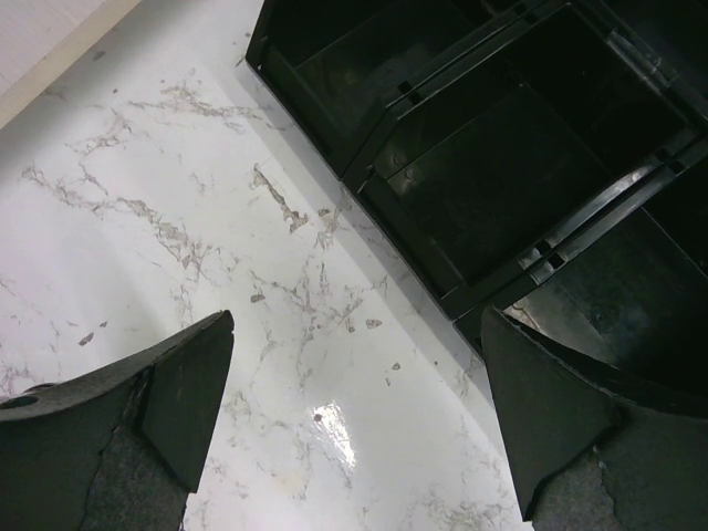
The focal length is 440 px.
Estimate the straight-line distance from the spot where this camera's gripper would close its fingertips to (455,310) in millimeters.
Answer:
134

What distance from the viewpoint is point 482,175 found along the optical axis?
0.323 m

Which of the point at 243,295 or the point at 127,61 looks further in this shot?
the point at 127,61

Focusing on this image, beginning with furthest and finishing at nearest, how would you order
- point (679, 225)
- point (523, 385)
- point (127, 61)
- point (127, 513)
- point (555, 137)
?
point (127, 61), point (555, 137), point (679, 225), point (523, 385), point (127, 513)

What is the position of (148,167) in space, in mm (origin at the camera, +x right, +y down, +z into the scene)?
(-165, -78, 337)

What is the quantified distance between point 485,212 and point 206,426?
9.92 inches

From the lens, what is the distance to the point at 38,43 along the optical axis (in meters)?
0.285

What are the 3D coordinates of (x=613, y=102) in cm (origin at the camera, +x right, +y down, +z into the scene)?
(16.4, -10.7, 27.8)

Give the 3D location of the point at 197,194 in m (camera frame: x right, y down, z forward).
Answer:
(-0.125, -0.056, 0.331)

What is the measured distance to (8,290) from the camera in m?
0.321

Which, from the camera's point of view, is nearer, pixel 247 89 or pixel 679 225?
pixel 679 225

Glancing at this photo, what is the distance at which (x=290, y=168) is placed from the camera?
0.332 meters

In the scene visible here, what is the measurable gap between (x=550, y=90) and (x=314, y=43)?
0.602 feet

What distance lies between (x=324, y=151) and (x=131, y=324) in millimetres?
187

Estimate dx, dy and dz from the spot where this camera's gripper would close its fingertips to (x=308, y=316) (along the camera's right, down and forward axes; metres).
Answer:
(-0.036, 0.017, 0.160)

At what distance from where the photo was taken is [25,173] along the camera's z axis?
34.0 cm

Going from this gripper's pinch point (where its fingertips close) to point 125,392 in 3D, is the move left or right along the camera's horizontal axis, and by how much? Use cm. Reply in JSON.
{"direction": "left", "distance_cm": 4.3}

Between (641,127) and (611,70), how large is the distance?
0.041 m

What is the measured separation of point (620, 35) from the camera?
0.252 metres

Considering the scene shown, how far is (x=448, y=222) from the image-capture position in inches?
12.50

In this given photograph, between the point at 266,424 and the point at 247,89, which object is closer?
the point at 266,424

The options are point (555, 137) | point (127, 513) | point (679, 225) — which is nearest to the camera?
point (127, 513)

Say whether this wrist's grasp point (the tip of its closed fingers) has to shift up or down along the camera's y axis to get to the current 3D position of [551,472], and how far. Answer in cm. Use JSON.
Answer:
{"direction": "down", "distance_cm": 2.7}

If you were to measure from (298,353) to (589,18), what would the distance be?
11.08 inches

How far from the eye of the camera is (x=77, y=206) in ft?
1.092

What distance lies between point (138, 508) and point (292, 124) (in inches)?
11.79

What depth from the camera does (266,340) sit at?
12.08 inches
